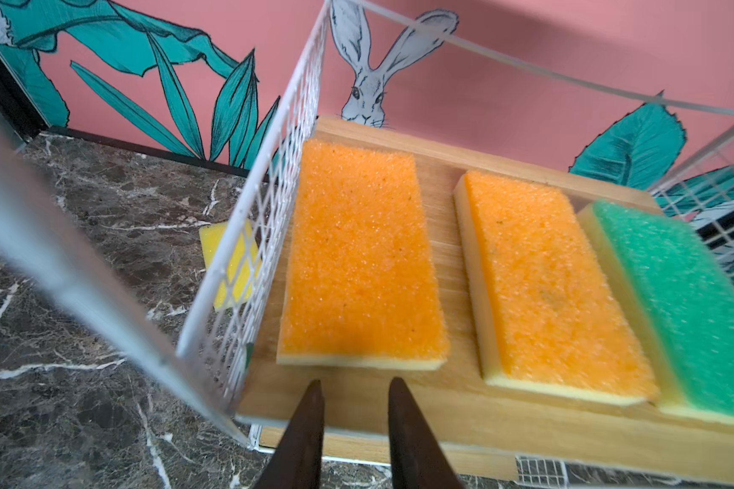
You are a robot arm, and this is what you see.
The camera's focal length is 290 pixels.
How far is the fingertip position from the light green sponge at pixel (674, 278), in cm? I'd put it at 19.4 centimetres.
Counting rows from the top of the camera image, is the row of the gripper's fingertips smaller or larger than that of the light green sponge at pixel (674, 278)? The row number is larger for the gripper's fingertips.
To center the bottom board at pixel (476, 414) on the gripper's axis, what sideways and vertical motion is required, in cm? Move 5.2 centimetres right and 3.2 centimetres down.
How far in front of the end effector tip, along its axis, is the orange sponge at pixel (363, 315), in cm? 2.8 centimetres ahead.
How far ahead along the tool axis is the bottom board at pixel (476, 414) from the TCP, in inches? 0.5 inches ahead.
